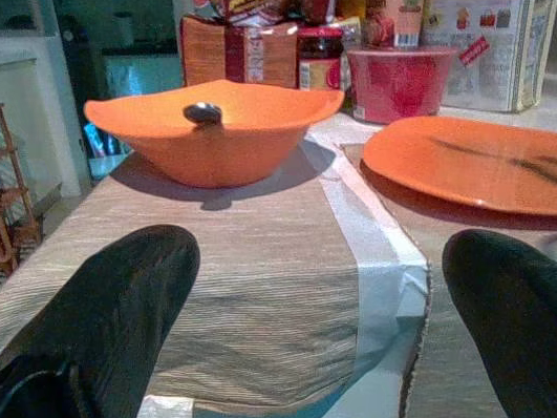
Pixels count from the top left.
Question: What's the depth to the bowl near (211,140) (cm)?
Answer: around 25.7 centimeters

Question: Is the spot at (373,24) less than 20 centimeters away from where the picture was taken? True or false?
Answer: false

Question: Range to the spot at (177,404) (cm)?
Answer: around 24.9 centimeters

